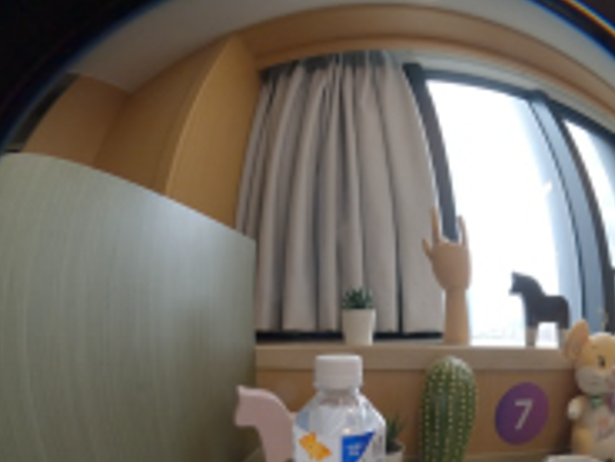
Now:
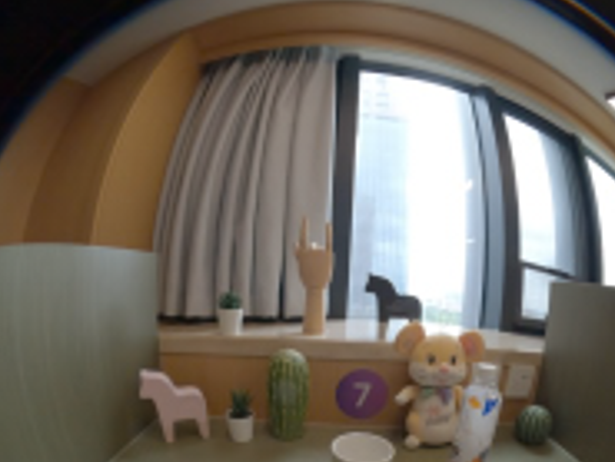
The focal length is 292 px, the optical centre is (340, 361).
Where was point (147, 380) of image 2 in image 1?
[249, 400]
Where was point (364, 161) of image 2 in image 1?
[454, 168]
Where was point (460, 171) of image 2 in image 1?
[542, 178]
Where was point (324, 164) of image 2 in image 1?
[424, 165]
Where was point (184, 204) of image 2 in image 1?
[273, 204]
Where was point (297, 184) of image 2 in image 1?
[401, 184]
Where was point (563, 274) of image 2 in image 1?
out of view
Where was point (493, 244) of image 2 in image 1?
[586, 252]
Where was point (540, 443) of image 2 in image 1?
out of view
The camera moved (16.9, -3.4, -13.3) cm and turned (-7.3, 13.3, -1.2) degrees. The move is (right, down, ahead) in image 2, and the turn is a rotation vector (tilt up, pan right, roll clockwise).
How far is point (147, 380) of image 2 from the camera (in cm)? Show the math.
Same point in image 1: (249, 400)
Lens distortion: too large to triangulate
Depth by eye: about 47.4 cm
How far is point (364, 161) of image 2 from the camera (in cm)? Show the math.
Same point in image 1: (454, 168)
Lens distortion: too large to triangulate
Depth by eye: about 104.1 cm
